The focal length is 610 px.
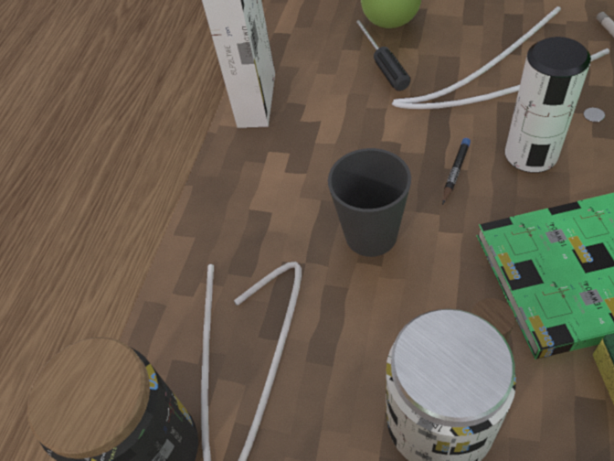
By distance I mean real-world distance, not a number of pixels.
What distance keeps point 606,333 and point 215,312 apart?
343 millimetres

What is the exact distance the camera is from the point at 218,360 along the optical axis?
0.549 meters

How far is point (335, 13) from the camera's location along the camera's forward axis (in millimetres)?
832

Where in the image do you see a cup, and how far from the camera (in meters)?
(370, 189), 0.597 meters

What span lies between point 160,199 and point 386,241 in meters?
1.007

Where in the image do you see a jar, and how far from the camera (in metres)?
[448, 386], 0.391 metres

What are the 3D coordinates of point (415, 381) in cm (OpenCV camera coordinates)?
(7.0, 9.8, 39.5)

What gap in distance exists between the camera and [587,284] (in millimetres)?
535

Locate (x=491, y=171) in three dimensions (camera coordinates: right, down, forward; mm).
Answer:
(193, -62, 643)

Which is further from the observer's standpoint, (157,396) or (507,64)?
(507,64)

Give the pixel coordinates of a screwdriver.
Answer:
[389,65]

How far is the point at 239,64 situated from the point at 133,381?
373mm

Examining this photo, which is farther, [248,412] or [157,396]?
[248,412]

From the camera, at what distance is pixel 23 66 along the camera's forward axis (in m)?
1.861

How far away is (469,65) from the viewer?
74.2 cm

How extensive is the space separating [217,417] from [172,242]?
0.198 meters

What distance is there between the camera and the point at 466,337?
16.12 inches

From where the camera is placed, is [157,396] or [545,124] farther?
[545,124]

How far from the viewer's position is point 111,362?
40.7 centimetres

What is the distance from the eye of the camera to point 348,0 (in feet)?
2.775
